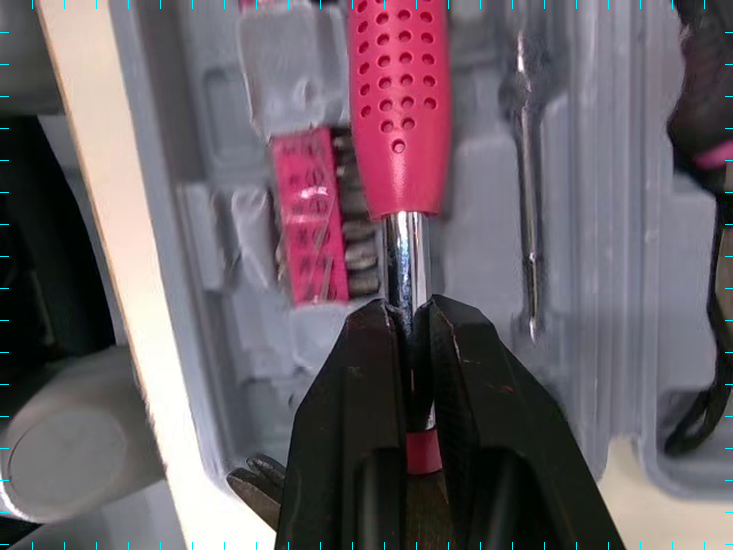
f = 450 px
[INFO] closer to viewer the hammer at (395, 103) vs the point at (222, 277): The hammer at (395, 103)
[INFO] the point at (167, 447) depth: 16.4 centimetres
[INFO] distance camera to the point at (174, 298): 13.3 centimetres
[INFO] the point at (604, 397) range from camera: 12.0 centimetres
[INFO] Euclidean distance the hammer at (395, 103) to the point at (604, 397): 9.4 centimetres
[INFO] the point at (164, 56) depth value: 12.4 centimetres
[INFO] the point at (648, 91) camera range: 10.4 centimetres
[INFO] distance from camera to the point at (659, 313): 11.4 centimetres
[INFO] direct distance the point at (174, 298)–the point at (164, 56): 6.8 centimetres
